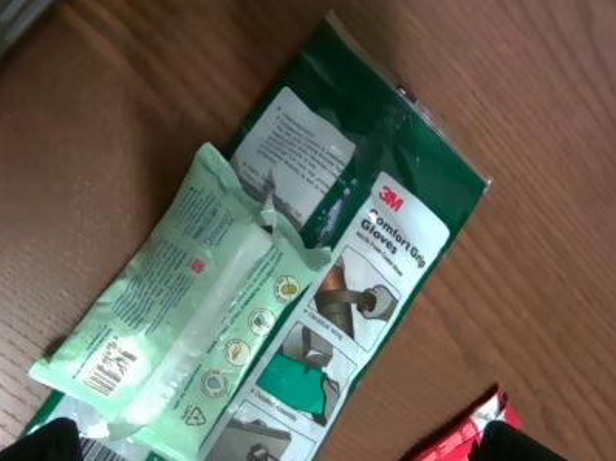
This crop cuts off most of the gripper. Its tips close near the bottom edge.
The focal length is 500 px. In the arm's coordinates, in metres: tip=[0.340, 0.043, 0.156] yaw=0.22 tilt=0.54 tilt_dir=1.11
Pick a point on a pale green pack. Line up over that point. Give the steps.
Pale green pack: at (152, 361)
Going straight down, the gripper lands at: (163, 334)
Offset right in the image ≈ -0.005 m
Offset up in the image ≈ -0.012 m
Image right, in the arm's axes = (cos(yaw), sin(yaw)) = (cos(0.22), sin(0.22)) = (0.976, 0.218)
Image up, in the arm's axes = (-sin(yaw), cos(yaw)) = (-0.218, 0.976)
Move = offset right × image right + offset up × image up = -0.005 × (0.976, 0.218) + (-0.012) × (-0.218, 0.976) = (-0.002, -0.013) m
New position = tip + move = (0.340, 0.043) + (-0.002, -0.013) = (0.338, 0.030) m
Length of the move = √((-0.002)² + (-0.013)²) = 0.013 m
Lined up to begin with (within 0.02 m)? 0.013 < 0.02, so yes
